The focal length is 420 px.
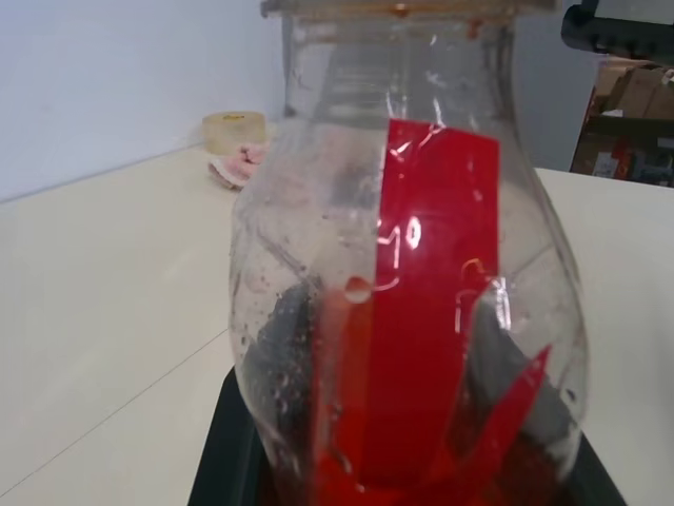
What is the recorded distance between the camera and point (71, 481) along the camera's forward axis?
0.20 metres

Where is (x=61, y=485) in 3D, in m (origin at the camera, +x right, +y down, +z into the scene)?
(-0.134, 0.112, 0.201)

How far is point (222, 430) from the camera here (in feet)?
0.21

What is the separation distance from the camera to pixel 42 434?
0.23 meters

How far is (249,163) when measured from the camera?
1.698 ft

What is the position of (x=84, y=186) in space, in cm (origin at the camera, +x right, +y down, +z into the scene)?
(-33.7, -9.4, 55.4)

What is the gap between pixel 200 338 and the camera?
0.952 feet

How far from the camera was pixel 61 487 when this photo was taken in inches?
7.88

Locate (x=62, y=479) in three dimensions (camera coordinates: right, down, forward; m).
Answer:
(-0.135, 0.111, 0.204)

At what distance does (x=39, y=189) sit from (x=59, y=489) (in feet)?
1.51

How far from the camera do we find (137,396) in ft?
0.81

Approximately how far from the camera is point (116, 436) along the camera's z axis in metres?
0.22

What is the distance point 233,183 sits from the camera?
51.8 centimetres
